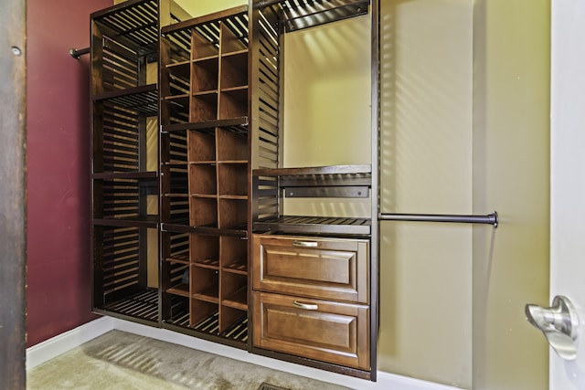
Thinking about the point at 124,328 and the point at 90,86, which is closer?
the point at 90,86

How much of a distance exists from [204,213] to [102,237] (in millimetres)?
921

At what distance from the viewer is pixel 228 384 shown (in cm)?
159

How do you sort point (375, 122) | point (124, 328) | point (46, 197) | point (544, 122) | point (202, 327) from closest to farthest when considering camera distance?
point (544, 122), point (375, 122), point (202, 327), point (46, 197), point (124, 328)

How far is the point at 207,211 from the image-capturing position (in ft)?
5.41

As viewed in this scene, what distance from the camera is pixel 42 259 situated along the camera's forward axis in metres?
1.79

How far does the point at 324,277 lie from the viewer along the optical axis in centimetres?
119

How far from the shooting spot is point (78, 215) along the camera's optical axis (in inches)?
79.3

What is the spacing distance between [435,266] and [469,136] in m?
0.70

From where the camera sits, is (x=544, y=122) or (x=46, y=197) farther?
(x=46, y=197)

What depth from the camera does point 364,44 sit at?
5.04ft

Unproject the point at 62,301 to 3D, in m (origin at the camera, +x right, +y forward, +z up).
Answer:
(-1.68, 1.91, -0.78)

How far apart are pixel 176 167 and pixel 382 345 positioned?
1.71 metres

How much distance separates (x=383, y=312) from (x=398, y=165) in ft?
2.76

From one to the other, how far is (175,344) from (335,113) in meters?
2.02

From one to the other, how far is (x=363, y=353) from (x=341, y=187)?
85 cm

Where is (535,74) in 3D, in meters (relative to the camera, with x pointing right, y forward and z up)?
(0.59, 0.63, 0.29)

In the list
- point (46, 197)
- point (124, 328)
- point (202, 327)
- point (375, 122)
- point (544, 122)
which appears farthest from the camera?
point (124, 328)

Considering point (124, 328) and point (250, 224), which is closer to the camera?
point (250, 224)

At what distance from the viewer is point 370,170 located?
116 centimetres

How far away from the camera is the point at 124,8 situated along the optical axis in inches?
67.1

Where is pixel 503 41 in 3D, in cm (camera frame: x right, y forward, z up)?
(73, 90, 53)

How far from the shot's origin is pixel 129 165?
2176mm
